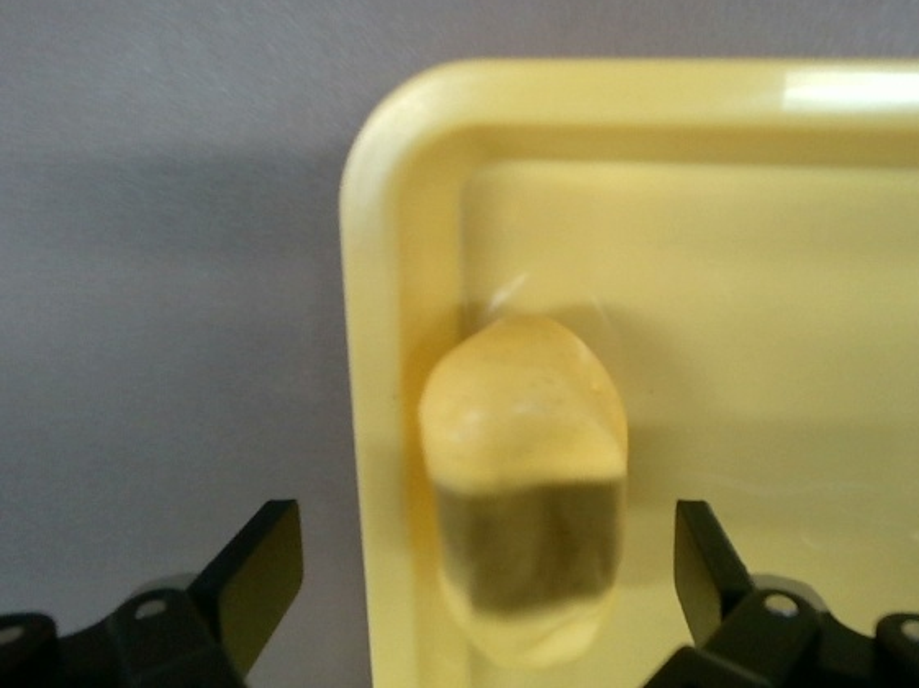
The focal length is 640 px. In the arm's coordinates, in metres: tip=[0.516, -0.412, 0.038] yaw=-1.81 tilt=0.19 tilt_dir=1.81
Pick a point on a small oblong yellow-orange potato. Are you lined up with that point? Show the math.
Small oblong yellow-orange potato: pixel (521, 416)
Going straight down, the gripper lands at: (493, 531)
Gap right in the picture ≈ 0.008 m
Gap up in the picture ≈ 0.032 m
Picture right, in the arm's axes = (cos(yaw), sin(yaw)) = (cos(-1.81), sin(-1.81)) = (-0.237, -0.972)
Picture up, in the arm's axes = (-sin(yaw), cos(yaw)) = (0.972, -0.237)
Move = gap right * picture right + gap up * picture up = 0.008 * (-0.237, -0.972) + 0.032 * (0.972, -0.237) = (0.029, -0.015) m
New position = tip + move = (0.516, -0.412) + (0.029, -0.015) = (0.545, -0.427) m
Distance to move = sqrt(0.029^2 + (-0.015)^2) = 0.033 m
Lined up (within 0.02 m)? 0.033 >= 0.02, so no
